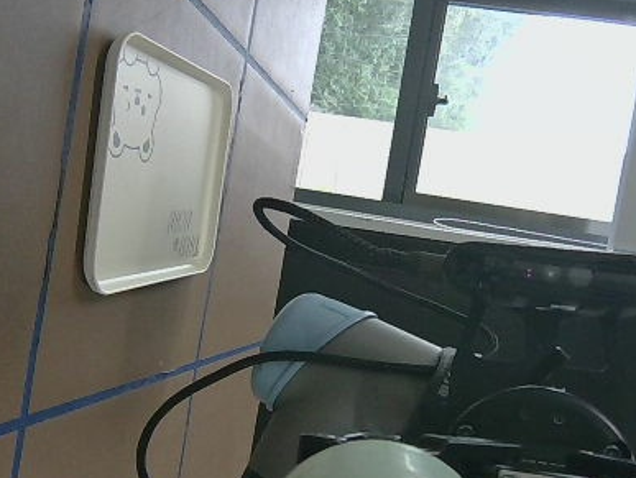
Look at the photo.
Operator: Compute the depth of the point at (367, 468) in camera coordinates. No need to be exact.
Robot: approx. 16 cm
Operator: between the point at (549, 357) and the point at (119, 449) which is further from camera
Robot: the point at (119, 449)
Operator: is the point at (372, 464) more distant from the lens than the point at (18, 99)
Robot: nope
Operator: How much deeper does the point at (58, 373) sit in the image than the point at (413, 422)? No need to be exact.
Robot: approx. 23 cm
